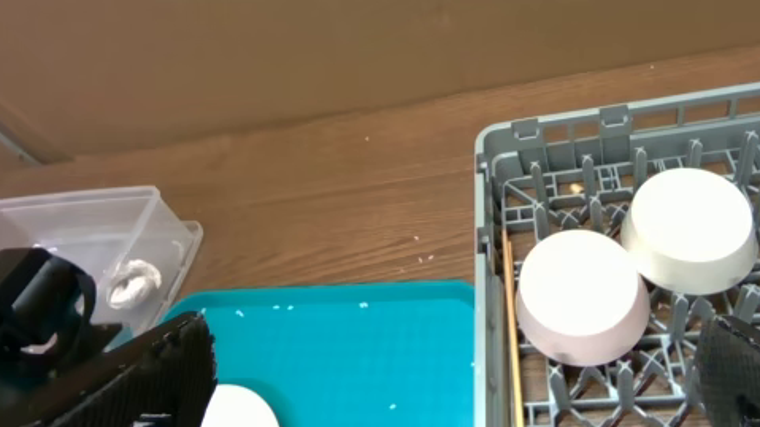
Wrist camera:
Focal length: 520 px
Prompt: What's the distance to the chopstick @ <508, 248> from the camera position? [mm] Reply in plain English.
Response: The chopstick @ <508, 248> appears at a camera distance of 558 mm.

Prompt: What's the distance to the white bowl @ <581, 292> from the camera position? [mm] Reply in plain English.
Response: The white bowl @ <581, 292> appears at a camera distance of 424 mm.

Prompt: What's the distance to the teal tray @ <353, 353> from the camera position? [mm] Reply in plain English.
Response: The teal tray @ <353, 353> appears at a camera distance of 542 mm.

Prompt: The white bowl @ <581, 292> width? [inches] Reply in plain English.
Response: The estimated width of the white bowl @ <581, 292> is 4.2 in.

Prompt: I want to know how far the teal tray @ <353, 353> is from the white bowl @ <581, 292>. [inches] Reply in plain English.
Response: The estimated distance from the white bowl @ <581, 292> to the teal tray @ <353, 353> is 10.3 in.

